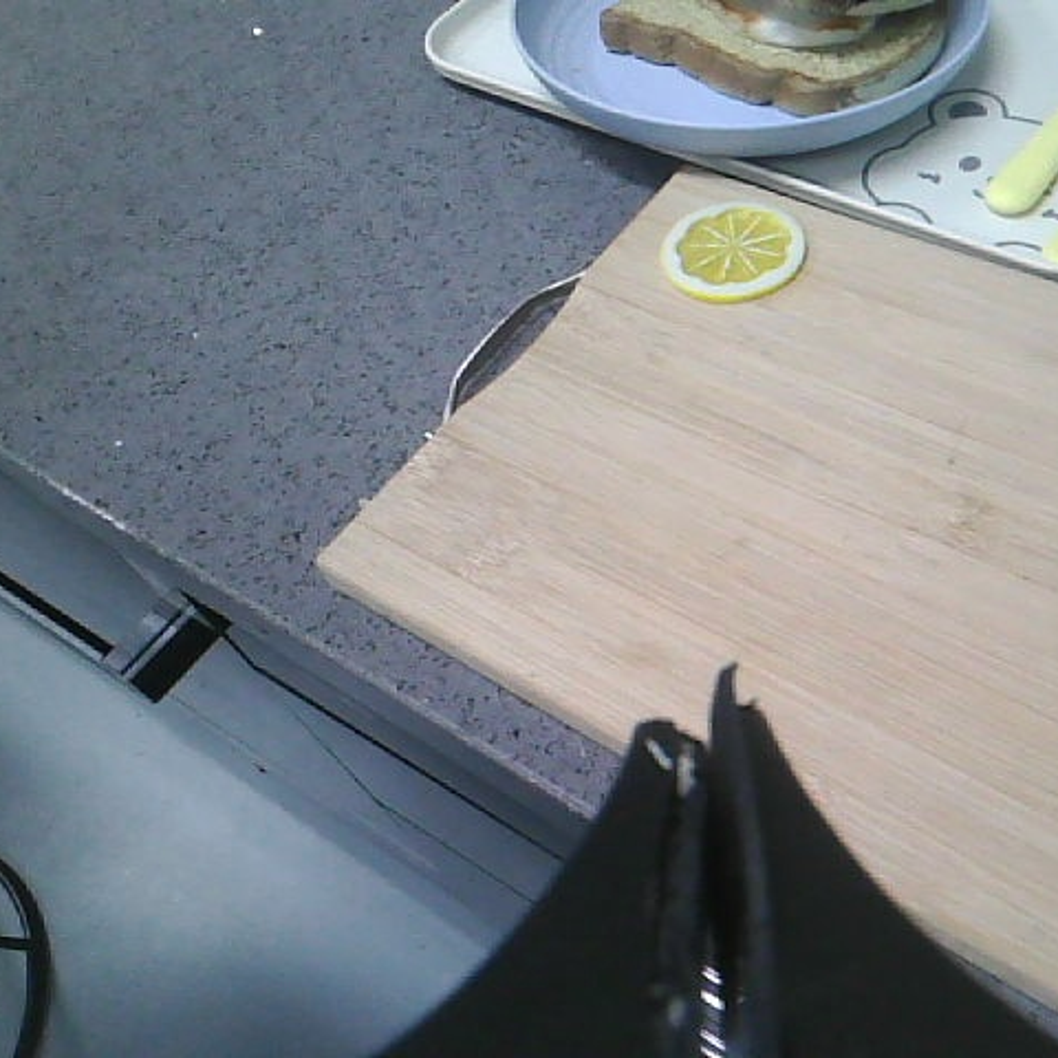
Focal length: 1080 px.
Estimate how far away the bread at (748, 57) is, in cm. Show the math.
True size: about 13.7 cm
Edges: (642, 57), (935, 57)
Size in the image = 935 - 642 = 293 px
Distance = focal length * true size / size in the image = 1080 * 13.7 / 293 = 50.5 cm
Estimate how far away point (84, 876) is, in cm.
118.7
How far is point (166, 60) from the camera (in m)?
0.587
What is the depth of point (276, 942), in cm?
113.0
